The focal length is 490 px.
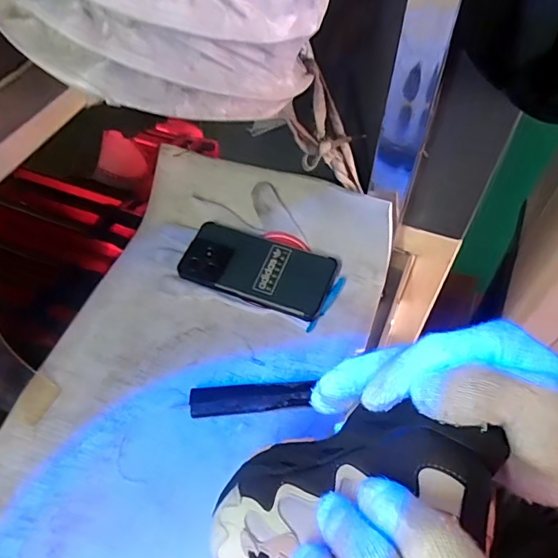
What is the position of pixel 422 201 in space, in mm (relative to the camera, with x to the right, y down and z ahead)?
(157, -84, 548)

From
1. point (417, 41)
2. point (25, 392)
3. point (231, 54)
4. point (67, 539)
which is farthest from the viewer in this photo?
point (417, 41)

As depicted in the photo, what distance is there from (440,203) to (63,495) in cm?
46.7

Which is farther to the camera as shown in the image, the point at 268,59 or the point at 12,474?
the point at 12,474

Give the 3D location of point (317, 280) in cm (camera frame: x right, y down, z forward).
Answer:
(4.1, 0.1, 52.7)

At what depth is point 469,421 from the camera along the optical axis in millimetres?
249

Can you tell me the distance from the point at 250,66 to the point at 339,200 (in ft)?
0.792

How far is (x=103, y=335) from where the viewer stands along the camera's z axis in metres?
0.508

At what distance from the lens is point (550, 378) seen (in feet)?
0.834

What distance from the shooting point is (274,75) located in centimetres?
32.3

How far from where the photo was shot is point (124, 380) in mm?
480

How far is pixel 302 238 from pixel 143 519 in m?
0.328

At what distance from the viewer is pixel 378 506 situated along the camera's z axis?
0.222 meters

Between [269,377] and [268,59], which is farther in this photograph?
[269,377]

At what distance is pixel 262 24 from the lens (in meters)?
0.273

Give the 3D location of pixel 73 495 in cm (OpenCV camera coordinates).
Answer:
(-17.6, 18.6, 41.4)

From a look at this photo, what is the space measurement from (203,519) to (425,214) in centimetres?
38.6

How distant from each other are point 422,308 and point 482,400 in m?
0.431

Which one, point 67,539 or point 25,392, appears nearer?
point 67,539

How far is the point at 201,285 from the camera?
539 millimetres

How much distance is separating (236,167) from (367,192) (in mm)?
174

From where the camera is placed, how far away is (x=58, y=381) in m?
0.477

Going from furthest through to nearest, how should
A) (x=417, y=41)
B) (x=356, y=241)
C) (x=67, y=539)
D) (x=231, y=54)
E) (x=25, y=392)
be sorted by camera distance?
(x=417, y=41), (x=356, y=241), (x=25, y=392), (x=67, y=539), (x=231, y=54)
